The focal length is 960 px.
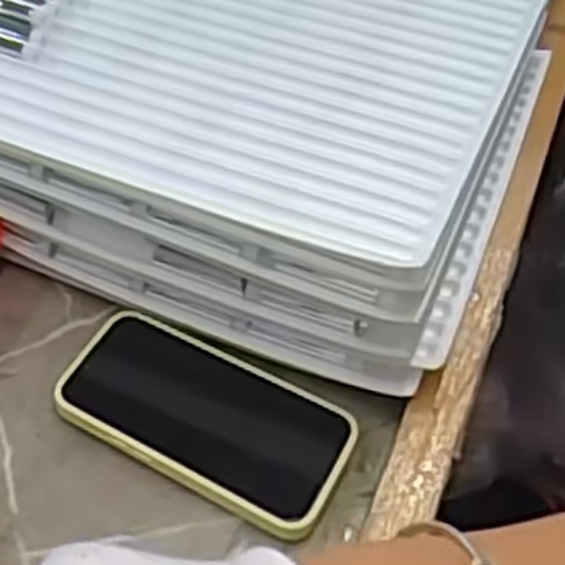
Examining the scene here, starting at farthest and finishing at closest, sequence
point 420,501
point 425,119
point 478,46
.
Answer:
point 478,46
point 425,119
point 420,501

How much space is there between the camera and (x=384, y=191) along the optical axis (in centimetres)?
50.8

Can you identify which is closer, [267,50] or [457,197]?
[457,197]

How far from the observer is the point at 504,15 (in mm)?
644

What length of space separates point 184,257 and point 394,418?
0.452 ft

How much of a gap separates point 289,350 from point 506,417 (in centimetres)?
55.4

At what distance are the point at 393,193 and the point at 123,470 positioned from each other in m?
0.200

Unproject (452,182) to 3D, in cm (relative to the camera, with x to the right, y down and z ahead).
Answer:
(8.8, -5.4, 52.1)

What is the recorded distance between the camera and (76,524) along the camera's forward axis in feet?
1.594

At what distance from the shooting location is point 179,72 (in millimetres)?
579

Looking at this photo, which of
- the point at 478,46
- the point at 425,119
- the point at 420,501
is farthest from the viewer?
the point at 478,46

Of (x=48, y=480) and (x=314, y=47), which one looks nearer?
(x=48, y=480)

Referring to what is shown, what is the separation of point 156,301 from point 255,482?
0.151 m

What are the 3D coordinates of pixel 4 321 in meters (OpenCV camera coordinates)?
(-0.164, 0.024, 0.559)

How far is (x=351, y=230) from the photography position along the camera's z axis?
0.479 meters

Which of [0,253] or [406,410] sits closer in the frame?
[406,410]

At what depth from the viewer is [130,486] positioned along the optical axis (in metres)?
0.500

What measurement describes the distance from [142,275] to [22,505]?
13.9 cm

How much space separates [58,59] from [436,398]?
295 mm

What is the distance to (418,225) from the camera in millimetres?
490

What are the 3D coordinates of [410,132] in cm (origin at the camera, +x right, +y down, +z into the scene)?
(7.2, -8.5, 55.1)

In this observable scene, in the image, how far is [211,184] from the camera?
496 millimetres

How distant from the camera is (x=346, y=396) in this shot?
1.742 feet
